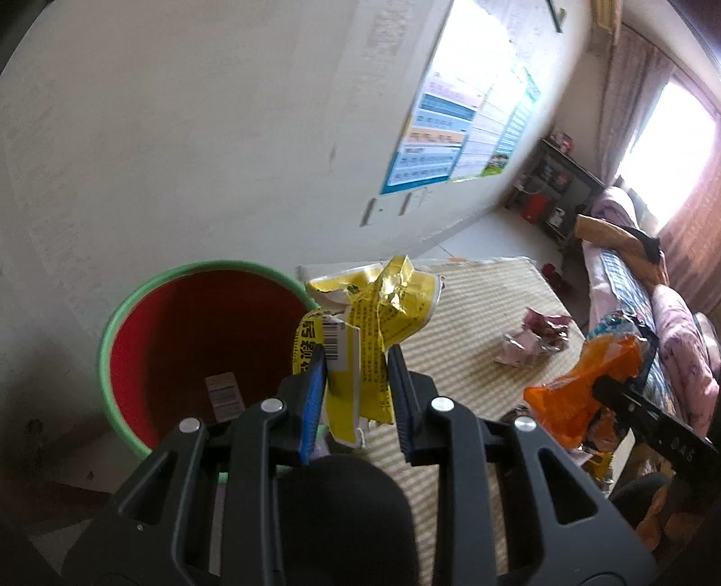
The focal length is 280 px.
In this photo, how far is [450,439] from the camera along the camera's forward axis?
6.2 cm

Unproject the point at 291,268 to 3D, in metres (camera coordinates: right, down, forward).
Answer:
(-0.159, -0.037, 0.644)

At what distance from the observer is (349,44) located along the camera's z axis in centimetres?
31.5

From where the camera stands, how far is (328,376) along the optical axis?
0.116m

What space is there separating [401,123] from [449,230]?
2.962ft

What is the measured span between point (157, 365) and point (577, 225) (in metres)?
1.820

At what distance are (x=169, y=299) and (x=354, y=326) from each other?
0.276 metres

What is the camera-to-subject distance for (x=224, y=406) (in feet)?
1.194

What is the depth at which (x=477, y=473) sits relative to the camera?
0.049 m

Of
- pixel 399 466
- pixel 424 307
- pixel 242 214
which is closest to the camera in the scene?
pixel 424 307

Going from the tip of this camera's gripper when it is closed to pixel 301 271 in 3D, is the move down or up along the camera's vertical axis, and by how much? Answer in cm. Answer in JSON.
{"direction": "up", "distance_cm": 5.1}

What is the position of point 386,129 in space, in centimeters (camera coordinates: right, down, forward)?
(5.9, -33.3, 53.3)

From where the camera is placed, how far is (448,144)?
765 millimetres

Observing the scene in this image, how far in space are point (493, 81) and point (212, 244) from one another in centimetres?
95.0

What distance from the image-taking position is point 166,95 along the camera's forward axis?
206mm

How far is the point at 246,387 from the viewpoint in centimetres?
39.7

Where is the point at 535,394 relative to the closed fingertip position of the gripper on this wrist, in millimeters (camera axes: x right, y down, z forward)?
(117, 38, 15)

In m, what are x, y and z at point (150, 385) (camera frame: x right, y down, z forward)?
(-0.264, 0.129, 0.262)

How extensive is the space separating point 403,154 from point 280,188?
34.9 centimetres

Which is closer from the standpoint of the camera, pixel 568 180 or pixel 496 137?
pixel 496 137

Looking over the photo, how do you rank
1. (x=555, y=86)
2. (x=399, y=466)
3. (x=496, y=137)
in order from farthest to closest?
1. (x=555, y=86)
2. (x=496, y=137)
3. (x=399, y=466)

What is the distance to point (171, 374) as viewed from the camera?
12.42 inches

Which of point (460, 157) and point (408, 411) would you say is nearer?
point (408, 411)

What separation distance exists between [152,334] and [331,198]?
441 millimetres

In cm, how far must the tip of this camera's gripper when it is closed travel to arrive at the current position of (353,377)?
1.7

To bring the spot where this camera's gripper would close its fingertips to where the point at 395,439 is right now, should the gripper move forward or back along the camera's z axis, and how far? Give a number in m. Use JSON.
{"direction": "forward", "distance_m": 0.113}

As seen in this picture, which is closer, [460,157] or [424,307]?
[424,307]
